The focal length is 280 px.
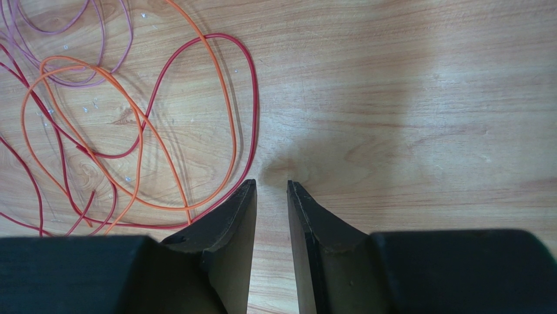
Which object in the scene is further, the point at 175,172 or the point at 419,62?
the point at 175,172

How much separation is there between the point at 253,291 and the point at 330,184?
9.6 cm

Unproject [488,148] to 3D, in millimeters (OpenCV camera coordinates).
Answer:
(88, -3, 115)

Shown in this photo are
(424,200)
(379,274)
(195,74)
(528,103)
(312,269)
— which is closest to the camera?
(379,274)

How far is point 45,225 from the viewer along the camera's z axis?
0.835 ft

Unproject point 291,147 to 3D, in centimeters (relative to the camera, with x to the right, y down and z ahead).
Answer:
(0.9, -0.5, 14.6)

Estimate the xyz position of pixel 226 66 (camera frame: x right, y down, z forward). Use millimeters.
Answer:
(-25, -46, 145)

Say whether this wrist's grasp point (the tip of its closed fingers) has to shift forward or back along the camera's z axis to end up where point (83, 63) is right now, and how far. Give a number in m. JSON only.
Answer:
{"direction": "forward", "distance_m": 0.027}

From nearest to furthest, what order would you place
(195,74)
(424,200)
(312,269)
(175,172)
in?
(312,269)
(424,200)
(195,74)
(175,172)

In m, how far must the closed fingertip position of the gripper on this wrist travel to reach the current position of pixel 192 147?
0.057

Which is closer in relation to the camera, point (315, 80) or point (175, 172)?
point (315, 80)

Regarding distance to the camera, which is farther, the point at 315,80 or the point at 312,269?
the point at 315,80

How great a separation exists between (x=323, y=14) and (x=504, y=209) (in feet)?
0.377

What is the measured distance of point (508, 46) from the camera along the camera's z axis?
0.103 meters

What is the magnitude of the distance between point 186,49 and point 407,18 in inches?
4.23

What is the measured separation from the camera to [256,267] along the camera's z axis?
0.179 m

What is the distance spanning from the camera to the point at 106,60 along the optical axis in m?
0.172

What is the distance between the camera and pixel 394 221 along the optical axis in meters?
0.138

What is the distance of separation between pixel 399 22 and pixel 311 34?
3.6cm

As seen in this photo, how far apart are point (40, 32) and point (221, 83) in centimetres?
14.0

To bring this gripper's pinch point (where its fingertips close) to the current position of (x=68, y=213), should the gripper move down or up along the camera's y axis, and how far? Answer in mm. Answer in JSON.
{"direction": "down", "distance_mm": 32}

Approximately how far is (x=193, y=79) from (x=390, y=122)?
0.341 feet

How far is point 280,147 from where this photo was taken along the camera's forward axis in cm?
14.8

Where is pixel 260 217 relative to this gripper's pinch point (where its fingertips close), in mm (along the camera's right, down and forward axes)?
(-8, 19, 16)

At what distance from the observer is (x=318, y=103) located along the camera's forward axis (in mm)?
134

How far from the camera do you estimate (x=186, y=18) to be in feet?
0.465

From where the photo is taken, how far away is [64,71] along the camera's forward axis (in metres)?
0.187
